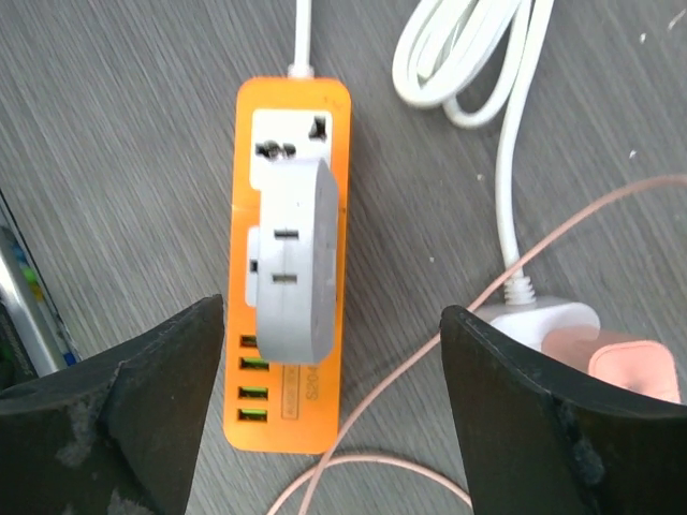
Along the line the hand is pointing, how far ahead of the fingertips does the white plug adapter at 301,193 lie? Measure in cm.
The white plug adapter at 301,193 is 1.6 centimeters ahead.
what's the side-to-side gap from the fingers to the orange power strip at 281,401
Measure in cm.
I'd say 2.1 centimeters to the left.
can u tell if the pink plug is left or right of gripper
For the pink plug, it's right.
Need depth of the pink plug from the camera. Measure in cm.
The camera is 14.8 centimeters from the pink plug.
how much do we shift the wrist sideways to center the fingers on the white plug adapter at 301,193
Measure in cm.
From here, 0.8 centimeters to the left.
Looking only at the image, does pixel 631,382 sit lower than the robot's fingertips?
Yes.
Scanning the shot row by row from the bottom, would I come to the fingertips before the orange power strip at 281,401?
No.
